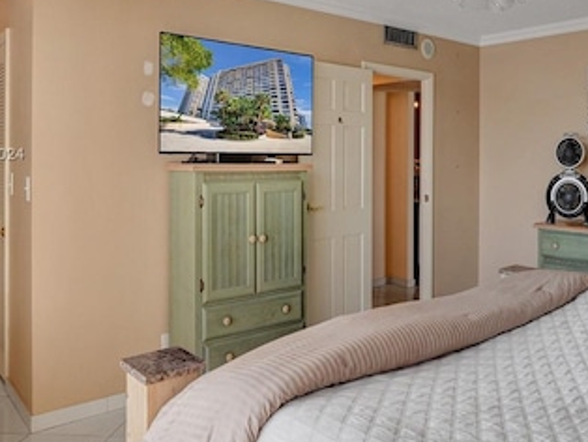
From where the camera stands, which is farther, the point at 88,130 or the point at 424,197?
the point at 424,197

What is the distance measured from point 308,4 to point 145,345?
2400mm

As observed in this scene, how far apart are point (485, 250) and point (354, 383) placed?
152 inches

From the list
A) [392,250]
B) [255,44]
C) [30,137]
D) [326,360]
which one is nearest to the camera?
[326,360]

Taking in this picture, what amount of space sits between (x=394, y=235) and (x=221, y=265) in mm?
3126

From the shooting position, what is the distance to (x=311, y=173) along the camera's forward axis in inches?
163

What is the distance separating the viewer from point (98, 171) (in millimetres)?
3339

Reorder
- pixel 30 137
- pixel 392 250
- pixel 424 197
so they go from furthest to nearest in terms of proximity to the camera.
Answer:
pixel 392 250 > pixel 424 197 > pixel 30 137

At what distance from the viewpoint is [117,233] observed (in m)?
3.43

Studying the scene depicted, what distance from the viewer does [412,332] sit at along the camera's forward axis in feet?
6.16

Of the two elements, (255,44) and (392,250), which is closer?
(255,44)

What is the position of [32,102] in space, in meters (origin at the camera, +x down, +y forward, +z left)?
(-0.61, 3.13, 1.27)

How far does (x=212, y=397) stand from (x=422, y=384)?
0.56 m

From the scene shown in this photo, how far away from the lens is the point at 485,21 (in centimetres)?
445

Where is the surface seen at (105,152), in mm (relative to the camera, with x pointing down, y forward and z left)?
(-381, 3353, 988)

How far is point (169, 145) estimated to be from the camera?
3.53 meters

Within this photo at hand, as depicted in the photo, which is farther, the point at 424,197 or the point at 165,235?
the point at 424,197

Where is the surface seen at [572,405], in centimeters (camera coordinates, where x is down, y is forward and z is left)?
(49, 155, -74)

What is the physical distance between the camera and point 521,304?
87.1 inches

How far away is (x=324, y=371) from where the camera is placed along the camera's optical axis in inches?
64.8

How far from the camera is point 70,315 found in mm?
3323

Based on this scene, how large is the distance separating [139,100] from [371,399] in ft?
7.95

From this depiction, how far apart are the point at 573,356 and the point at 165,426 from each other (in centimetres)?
123
